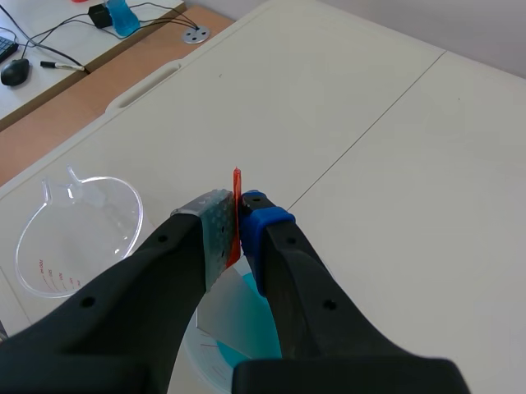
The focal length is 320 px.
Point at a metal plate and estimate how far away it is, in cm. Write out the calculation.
Location: (192, 36)
Opposite edges: (182, 38), (209, 32)
Apparent span = sqrt((209 - 182)^2 + (38 - 32)^2) = 28 px
Actual span: about 7.5 cm
Distance from the camera = focal length * actual span / apparent span = 320 * 7.5 / 28 = 85.7 cm
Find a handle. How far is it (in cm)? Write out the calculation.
Location: (141, 88)
Opposite edges: (106, 112), (180, 61)
Apparent span = sqrt((180 - 106)^2 + (112 - 61)^2) = 90 px
Actual span: about 12.5 cm
Distance from the camera = focal length * actual span / apparent span = 320 * 12.5 / 90 = 44.4 cm
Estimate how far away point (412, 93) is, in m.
0.367
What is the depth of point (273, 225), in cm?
10.1
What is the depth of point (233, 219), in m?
0.126
